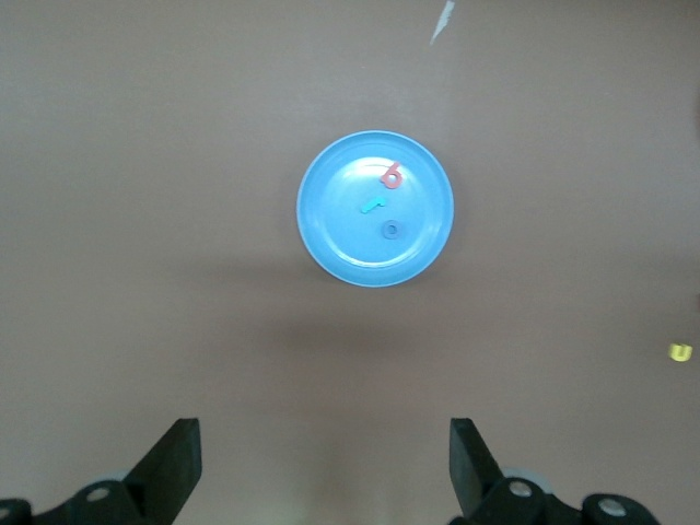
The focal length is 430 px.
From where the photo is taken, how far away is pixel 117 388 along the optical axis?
1.982ft

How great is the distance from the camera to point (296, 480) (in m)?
0.633

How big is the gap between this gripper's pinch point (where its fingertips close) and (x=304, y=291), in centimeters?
42.0

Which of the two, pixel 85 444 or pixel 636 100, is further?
pixel 85 444

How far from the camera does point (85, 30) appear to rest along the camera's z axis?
0.515 metres

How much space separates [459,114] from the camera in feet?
1.768

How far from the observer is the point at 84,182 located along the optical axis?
54.9 centimetres

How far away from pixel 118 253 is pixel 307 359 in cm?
29.4

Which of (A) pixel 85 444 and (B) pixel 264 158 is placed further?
(A) pixel 85 444

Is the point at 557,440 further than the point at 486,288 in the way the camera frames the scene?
Yes

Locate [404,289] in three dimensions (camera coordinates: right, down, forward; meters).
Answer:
(0.069, 0.030, 0.581)

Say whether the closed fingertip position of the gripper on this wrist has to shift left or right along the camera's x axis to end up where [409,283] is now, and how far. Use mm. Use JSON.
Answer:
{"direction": "right", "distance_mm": 87}

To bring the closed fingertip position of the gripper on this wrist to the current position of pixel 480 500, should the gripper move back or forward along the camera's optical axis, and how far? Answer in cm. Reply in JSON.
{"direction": "back", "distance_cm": 5.1}

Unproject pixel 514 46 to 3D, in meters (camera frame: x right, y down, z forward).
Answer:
(0.201, -0.275, 0.523)

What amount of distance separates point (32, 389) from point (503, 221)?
705mm

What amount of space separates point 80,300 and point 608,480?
2.680 feet

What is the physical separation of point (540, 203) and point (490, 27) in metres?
0.230

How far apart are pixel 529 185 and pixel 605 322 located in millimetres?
225

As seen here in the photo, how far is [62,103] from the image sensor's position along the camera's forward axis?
530 millimetres

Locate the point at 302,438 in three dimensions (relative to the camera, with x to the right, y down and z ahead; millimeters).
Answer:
(-75, 250, 619)

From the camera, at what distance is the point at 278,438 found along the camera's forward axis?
61.9cm

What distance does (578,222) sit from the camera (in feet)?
1.858

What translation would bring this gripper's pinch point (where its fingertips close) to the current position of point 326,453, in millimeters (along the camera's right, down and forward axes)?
(-29, 213, 460)

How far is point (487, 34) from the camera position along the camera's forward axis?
52.1cm

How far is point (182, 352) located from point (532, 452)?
1.748 feet
